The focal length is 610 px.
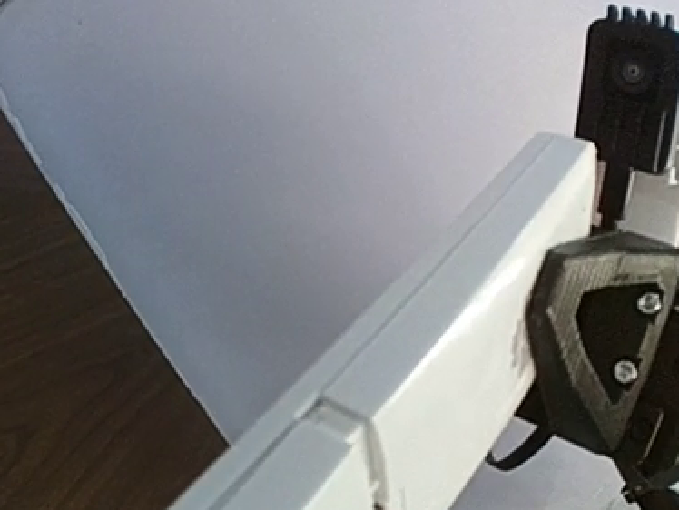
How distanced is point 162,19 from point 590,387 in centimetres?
60.7

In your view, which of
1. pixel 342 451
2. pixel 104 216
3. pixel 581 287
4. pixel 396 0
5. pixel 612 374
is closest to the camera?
pixel 342 451

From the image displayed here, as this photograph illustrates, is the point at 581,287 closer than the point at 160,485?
Yes

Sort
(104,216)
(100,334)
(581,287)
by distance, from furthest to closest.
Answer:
(104,216)
(100,334)
(581,287)

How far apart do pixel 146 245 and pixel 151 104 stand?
0.16m

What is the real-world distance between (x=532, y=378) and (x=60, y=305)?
44.5 centimetres

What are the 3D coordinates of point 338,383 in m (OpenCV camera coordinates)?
(0.000, 0.018, 0.086)

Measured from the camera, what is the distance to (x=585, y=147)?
138mm

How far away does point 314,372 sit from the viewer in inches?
3.46

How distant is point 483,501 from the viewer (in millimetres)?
677

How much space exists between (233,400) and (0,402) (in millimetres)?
333

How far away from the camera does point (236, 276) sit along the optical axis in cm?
64.7

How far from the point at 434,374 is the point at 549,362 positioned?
58 millimetres

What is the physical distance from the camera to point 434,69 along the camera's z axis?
0.61 meters

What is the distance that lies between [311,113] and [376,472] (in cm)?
56.5

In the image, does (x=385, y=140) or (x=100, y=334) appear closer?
(x=100, y=334)

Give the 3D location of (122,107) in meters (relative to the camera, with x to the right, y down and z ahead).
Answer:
(-0.233, -0.166, 0.631)

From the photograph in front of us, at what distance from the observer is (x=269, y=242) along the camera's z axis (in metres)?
0.64

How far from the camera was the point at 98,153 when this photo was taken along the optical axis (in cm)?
63.8

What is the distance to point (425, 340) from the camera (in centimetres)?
9.2

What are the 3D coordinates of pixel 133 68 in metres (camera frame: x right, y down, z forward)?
(-0.219, -0.210, 0.626)

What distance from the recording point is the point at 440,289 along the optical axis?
0.332 ft

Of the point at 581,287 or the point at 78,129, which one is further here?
the point at 78,129
